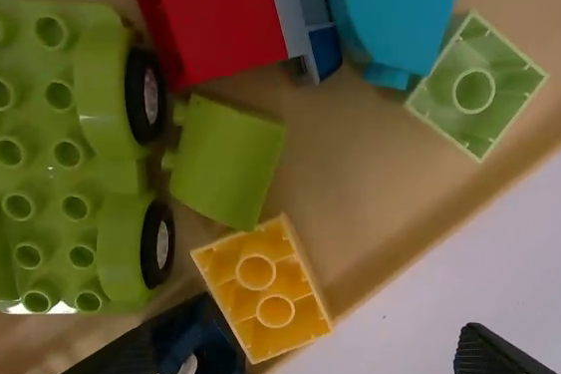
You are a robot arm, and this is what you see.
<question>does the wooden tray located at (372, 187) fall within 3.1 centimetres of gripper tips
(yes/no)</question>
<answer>No</answer>
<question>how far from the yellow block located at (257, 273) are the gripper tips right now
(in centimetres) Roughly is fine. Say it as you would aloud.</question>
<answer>Four centimetres</answer>
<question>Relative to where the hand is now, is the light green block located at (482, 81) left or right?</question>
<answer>Right</answer>
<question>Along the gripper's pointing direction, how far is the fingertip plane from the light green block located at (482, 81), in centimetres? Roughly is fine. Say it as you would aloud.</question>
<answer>Five centimetres</answer>
